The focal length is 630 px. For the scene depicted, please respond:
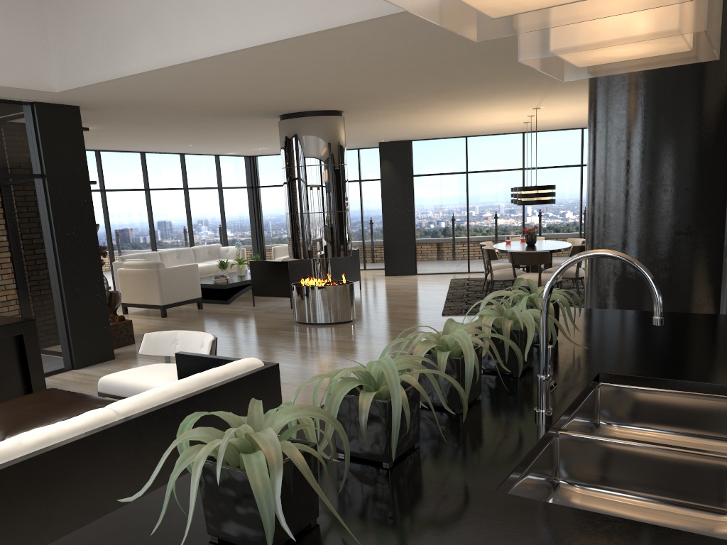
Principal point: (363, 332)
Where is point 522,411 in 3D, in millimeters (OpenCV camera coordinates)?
(414, 205, 1629)

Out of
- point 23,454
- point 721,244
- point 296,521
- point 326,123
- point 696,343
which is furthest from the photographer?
point 326,123

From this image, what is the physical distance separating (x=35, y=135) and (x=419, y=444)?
6.27m

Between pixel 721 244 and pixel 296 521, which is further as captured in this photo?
pixel 721 244

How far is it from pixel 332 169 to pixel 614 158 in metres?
4.85

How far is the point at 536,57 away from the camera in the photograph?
6.64 feet

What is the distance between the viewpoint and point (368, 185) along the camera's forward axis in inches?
559

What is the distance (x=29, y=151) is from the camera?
6243 millimetres

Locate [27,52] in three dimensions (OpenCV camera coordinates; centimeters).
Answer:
(-296, -246, 552)

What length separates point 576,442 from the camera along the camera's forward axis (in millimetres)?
1543

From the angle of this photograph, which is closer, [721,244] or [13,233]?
[721,244]

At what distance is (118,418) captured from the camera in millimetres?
2746

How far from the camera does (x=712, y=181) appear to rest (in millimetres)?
3644

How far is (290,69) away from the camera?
5.34 metres

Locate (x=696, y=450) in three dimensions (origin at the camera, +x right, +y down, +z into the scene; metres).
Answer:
(0.75, 0.27, 1.41)

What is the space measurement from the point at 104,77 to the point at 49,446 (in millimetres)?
4058

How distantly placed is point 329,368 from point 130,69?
10.4 feet

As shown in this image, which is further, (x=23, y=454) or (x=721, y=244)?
(x=721, y=244)

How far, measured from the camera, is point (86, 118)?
7.46 metres

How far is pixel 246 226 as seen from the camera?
14593 mm

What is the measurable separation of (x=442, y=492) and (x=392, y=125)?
30.7ft

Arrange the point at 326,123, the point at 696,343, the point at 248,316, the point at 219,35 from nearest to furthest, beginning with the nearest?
1. the point at 696,343
2. the point at 219,35
3. the point at 326,123
4. the point at 248,316

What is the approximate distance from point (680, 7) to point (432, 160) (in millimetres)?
11208
